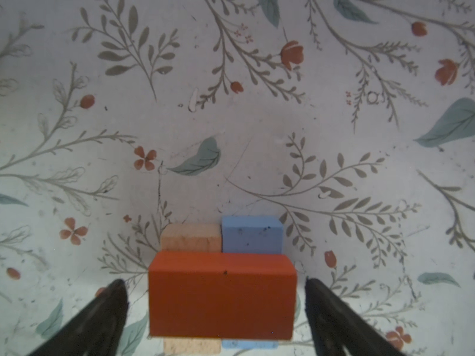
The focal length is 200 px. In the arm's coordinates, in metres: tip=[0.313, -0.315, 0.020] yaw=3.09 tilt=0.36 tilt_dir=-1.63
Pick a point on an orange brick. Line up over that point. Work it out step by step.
Orange brick: pixel (220, 293)
Spot straight below the gripper: (216, 291)
Offset right in the image ≈ 0.002 m
Offset up in the image ≈ 0.008 m
Image right, in the arm's axes = (cos(yaw), sin(yaw)) = (cos(3.09), sin(3.09)) = (-0.999, 0.052)
Image up, in the arm's axes = (-sin(yaw), cos(yaw)) = (-0.052, -0.999)
Move = offset right × image right + offset up × image up = 0.002 × (-0.999, 0.052) + 0.008 × (-0.052, -0.999) = (-0.002, -0.008) m
Target = tip + move = (0.313, -0.315) + (-0.002, -0.008) = (0.311, -0.323) m
Distance to move = √((-0.002)² + (-0.008)²) = 0.008 m
Lined up before the move (within 0.02 m)? 0.008 < 0.02, so yes
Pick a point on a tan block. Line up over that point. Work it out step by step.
Tan block: pixel (190, 237)
Spot straight below the gripper: (216, 291)
Offset right in the image ≈ -0.012 m
Offset up in the image ≈ 0.024 m
Image right, in the arm's axes = (cos(yaw), sin(yaw)) = (cos(3.09), sin(3.09)) = (-0.999, 0.052)
Image up, in the arm's axes = (-sin(yaw), cos(yaw)) = (-0.052, -0.999)
Move = offset right × image right + offset up × image up = -0.012 × (-0.999, 0.052) + 0.024 × (-0.052, -0.999) = (0.011, -0.025) m
Target = tip + move = (0.313, -0.315) + (0.011, -0.025) = (0.324, -0.340) m
Distance to move = √(0.011² + (-0.025)²) = 0.027 m
Lined up before the move (within 0.02 m)? 0.027 ≥ 0.02, so no
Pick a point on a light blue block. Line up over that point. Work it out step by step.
Light blue block: pixel (251, 234)
Spot straight below the gripper: (216, 291)
Offset right in the image ≈ 0.017 m
Offset up in the image ≈ 0.026 m
Image right, in the arm's axes = (cos(yaw), sin(yaw)) = (cos(3.09), sin(3.09)) = (-0.999, 0.052)
Image up, in the arm's axes = (-sin(yaw), cos(yaw)) = (-0.052, -0.999)
Move = offset right × image right + offset up × image up = 0.017 × (-0.999, 0.052) + 0.026 × (-0.052, -0.999) = (-0.018, -0.025) m
Target = tip + move = (0.313, -0.315) + (-0.018, -0.025) = (0.295, -0.340) m
Distance to move = √((-0.018)² + (-0.025)²) = 0.031 m
Lined up before the move (within 0.02 m)? 0.031 ≥ 0.02, so no
